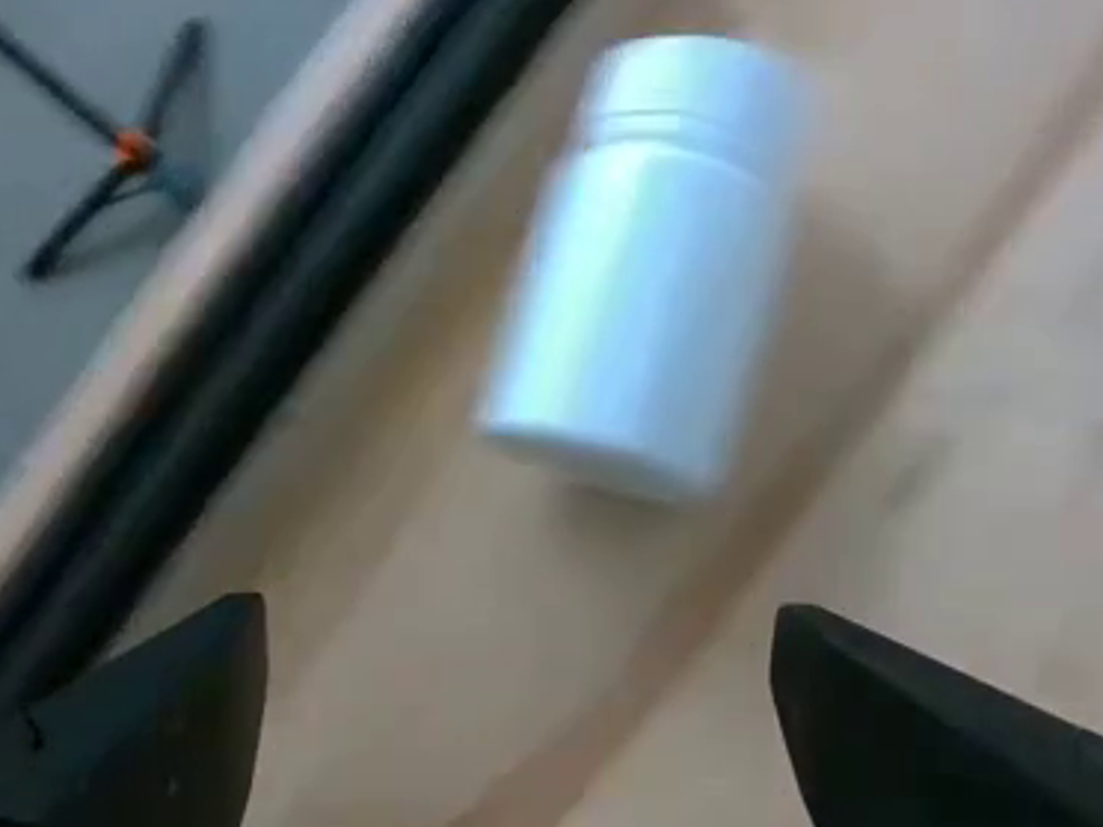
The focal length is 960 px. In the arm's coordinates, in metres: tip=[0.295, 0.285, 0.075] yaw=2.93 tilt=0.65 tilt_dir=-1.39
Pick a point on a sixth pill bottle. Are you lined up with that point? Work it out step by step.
Sixth pill bottle: pixel (641, 265)
Going straight down, the gripper lands at: (614, 681)
Offset right in the image ≈ 0.012 m
Offset up in the image ≈ 0.061 m
Image right, in the arm's axes = (cos(yaw), sin(yaw)) = (cos(2.93), sin(2.93)) = (-0.978, 0.210)
Image up, in the arm's axes = (-sin(yaw), cos(yaw)) = (-0.210, -0.978)
Move = offset right × image right + offset up × image up = 0.012 × (-0.978, 0.210) + 0.061 × (-0.210, -0.978) = (-0.025, -0.057) m
Goal = tip + move = (0.295, 0.285) + (-0.025, -0.057) = (0.270, 0.228) m
Length of the move = √((-0.025)² + (-0.057)²) = 0.062 m
Lined up (within 0.02 m)? 0.062 ≥ 0.02, so no
